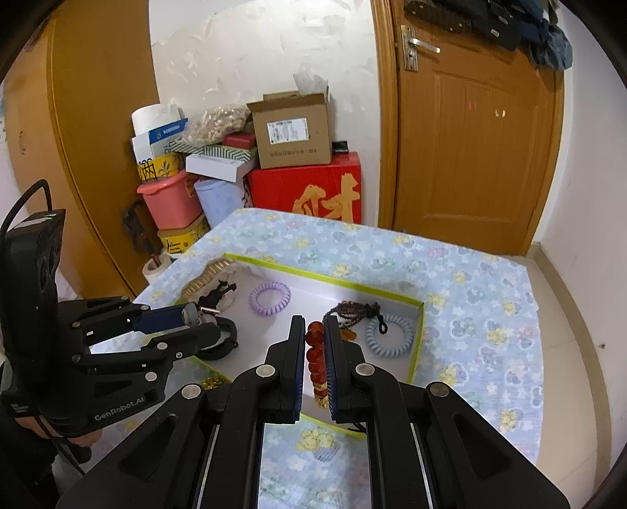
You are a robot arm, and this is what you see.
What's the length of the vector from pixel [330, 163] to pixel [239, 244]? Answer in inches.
19.8 inches
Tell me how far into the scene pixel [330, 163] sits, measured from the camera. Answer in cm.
76.6 centimetres
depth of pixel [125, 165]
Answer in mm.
663 millimetres
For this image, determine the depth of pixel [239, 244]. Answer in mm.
412 millimetres
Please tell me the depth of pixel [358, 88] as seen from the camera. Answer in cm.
68.8 centimetres
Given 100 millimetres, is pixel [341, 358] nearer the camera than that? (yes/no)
yes
